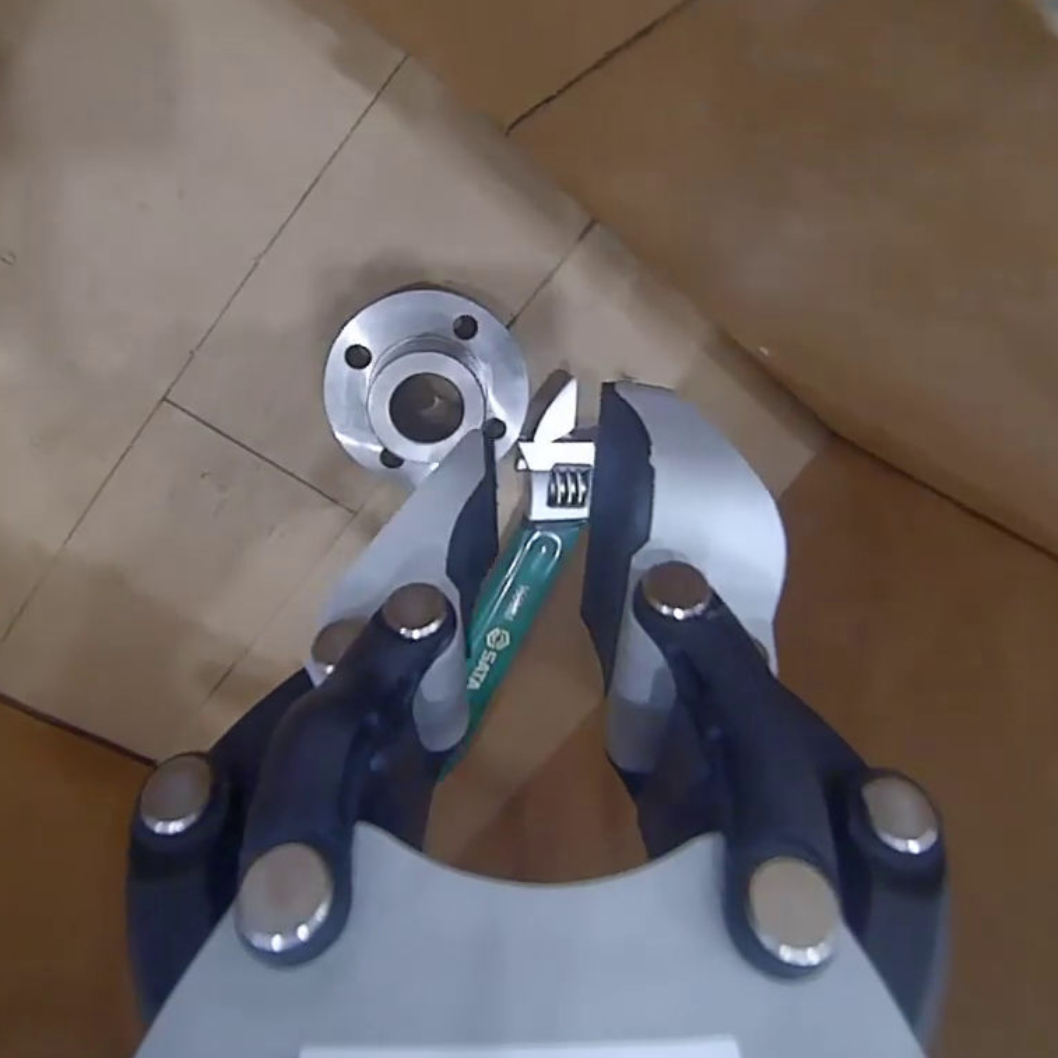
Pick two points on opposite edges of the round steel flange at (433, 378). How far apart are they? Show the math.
True size ≈ 5.4 cm
Endpoints: (326, 411), (520, 352)
Apparent size = √((520 - 326)² + (411 - 352)²) = 203 px
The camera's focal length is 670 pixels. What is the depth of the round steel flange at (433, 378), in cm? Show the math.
Depth = focal length × true size / apparent size = 670 × 5.4 / 203 = 17.8 cm
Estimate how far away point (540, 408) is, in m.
0.20
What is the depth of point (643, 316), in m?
0.20
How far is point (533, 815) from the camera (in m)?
0.24
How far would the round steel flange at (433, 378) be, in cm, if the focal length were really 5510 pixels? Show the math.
Depth = focal length × true size / apparent size = 5510 × 5.4 / 203 = 146.6 cm
